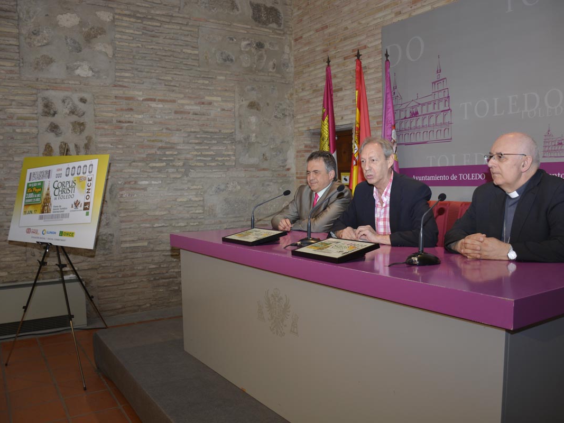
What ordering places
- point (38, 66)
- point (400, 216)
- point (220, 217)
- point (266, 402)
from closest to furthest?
1. point (266, 402)
2. point (400, 216)
3. point (38, 66)
4. point (220, 217)

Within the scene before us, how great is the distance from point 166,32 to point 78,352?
353 centimetres

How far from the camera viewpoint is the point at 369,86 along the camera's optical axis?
5004mm

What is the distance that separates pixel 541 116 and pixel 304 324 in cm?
259

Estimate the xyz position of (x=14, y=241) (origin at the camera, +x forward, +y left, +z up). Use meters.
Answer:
(4.61, 2.63, -0.29)

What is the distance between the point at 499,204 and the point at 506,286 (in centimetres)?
111

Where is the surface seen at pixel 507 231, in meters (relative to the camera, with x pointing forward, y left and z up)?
(2.36, -1.16, -0.10)

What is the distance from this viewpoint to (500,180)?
2299mm

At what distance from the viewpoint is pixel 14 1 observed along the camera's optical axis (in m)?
4.49

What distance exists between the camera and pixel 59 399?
302 cm

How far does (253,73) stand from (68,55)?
2109 mm

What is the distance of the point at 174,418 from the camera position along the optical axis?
7.09 ft

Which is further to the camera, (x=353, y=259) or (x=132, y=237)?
(x=132, y=237)

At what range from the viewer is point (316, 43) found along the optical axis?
5736 mm

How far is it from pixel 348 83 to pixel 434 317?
4.26 metres

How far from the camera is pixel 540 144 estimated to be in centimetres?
343

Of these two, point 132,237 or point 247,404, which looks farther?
point 132,237

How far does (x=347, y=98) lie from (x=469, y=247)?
3.66m

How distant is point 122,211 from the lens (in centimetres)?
508

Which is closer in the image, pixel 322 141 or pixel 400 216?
pixel 400 216

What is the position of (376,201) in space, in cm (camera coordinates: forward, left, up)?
(301, -61, 6)

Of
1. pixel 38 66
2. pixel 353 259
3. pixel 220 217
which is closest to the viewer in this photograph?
pixel 353 259

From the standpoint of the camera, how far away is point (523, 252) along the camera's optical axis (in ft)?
6.28
